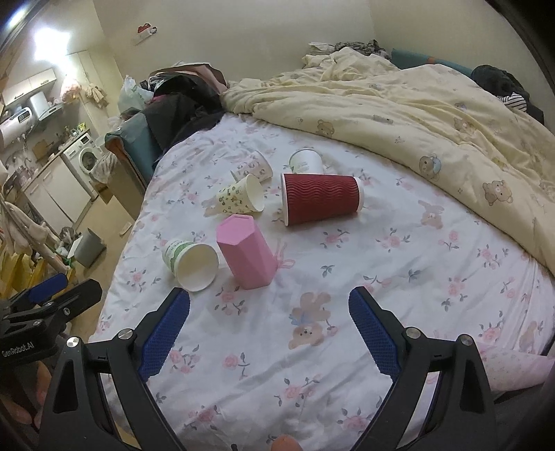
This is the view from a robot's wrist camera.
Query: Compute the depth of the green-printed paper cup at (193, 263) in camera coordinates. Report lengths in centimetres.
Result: 29.1 centimetres
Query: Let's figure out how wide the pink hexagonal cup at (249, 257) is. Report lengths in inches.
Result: 2.1 inches
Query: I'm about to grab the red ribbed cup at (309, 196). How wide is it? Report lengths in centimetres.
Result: 6.9 centimetres
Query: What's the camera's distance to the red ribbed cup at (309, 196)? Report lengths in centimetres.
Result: 30.3 centimetres
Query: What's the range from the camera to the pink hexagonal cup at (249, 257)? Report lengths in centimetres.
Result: 25.3 centimetres
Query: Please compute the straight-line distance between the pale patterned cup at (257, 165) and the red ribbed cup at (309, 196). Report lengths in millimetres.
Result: 166 millimetres
